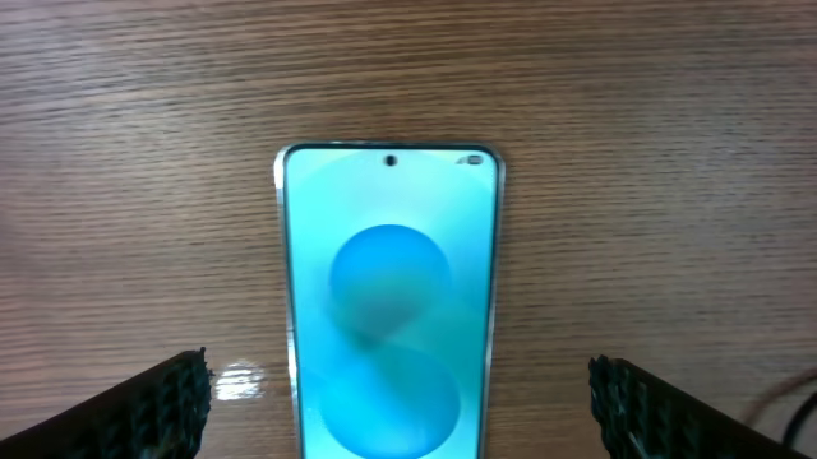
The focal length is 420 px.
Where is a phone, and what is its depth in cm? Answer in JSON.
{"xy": [389, 204], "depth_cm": 13.6}
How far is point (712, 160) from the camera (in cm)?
14.4
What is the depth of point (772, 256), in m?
0.155
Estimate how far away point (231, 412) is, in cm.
16.3
